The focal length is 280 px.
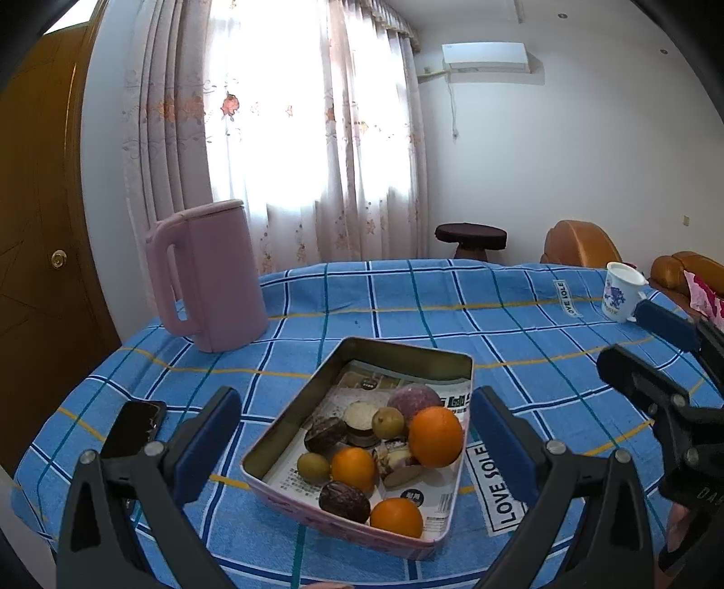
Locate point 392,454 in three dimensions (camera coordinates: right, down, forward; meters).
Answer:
(0.029, 0.108, 0.185)

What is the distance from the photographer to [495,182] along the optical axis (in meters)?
2.087

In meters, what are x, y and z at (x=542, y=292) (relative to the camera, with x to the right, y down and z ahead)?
(0.360, -0.034, 0.438)

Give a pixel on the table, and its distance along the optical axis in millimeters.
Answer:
[521, 326], 384 millimeters

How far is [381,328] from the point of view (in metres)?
0.420

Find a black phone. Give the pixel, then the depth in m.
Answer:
(136, 428), 0.220 m

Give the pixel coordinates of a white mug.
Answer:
(621, 292)

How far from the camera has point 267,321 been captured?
44.8 centimetres

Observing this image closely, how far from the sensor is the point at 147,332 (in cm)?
37.5

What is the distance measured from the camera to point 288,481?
7.66 inches

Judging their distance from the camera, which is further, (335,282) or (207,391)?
(335,282)

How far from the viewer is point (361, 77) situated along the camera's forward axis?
52.87 inches

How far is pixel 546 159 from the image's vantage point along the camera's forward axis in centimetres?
171.1

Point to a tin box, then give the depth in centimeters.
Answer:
[398,358], 30.6 centimeters

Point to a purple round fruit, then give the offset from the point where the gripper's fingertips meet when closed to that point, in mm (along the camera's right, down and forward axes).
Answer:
(414, 398), offset (51, 39, 89)

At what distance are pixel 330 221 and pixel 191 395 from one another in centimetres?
128.7

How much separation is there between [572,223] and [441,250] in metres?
1.381

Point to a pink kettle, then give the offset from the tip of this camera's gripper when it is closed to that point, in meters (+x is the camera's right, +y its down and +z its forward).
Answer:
[208, 277], offset (-0.201, -0.080, 0.214)

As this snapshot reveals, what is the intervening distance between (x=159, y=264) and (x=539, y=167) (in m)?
2.676

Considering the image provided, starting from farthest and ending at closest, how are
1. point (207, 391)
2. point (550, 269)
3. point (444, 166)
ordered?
point (444, 166) → point (550, 269) → point (207, 391)

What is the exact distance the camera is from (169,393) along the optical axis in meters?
0.288

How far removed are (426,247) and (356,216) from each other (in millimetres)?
1143

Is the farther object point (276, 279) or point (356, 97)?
point (356, 97)
